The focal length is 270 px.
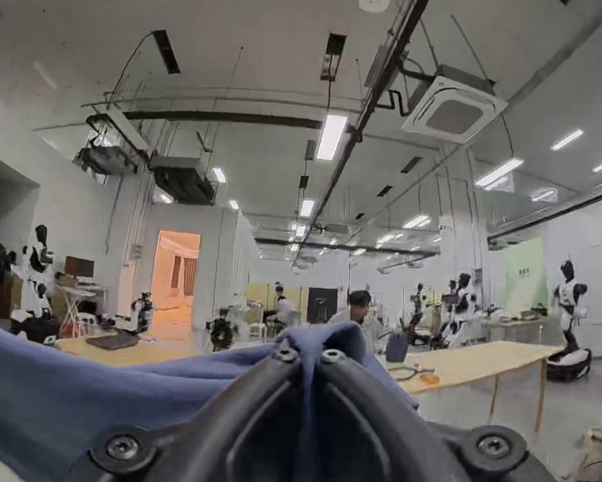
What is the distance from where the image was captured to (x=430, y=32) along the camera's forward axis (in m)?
3.22

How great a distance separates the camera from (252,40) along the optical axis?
3816 mm

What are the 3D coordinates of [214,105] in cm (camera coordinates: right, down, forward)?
(-206.5, -315.8, 548.8)

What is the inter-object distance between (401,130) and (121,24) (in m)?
6.84

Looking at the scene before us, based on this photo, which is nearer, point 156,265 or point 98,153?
point 98,153

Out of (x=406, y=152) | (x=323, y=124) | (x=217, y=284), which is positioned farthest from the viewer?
(x=406, y=152)

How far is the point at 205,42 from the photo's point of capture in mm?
3784

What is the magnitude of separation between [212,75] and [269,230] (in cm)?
587.9

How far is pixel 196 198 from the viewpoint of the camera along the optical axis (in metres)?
5.95

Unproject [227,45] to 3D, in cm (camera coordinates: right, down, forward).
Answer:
(-138.9, -358.5, 390.5)

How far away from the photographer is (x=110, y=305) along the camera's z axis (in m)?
4.77

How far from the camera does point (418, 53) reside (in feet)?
12.02

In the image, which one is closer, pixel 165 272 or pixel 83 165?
pixel 83 165

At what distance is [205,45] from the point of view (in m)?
3.88

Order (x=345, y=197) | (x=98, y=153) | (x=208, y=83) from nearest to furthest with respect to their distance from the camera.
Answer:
(x=98, y=153) → (x=208, y=83) → (x=345, y=197)

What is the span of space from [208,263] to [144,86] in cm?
456.0

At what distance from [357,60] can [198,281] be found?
580.5cm

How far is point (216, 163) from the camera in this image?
331.40 inches

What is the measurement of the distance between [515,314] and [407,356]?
11.237ft

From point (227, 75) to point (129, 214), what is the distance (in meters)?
3.79

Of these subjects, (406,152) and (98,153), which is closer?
(98,153)

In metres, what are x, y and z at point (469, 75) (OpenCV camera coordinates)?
(1.963, -1.892, 2.267)

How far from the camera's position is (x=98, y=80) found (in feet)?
14.41
